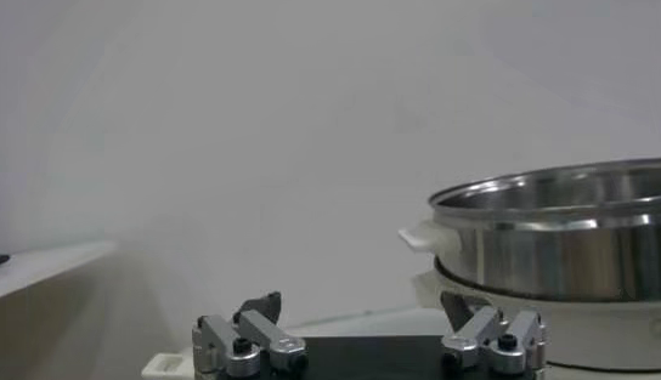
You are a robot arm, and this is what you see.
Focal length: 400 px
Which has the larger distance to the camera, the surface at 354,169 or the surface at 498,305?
surface at 354,169
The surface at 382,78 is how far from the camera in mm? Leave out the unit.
660
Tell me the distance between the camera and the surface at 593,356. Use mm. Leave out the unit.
290
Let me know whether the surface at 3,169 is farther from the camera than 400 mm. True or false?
true
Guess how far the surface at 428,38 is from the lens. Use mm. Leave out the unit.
654
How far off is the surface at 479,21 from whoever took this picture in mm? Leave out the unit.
651
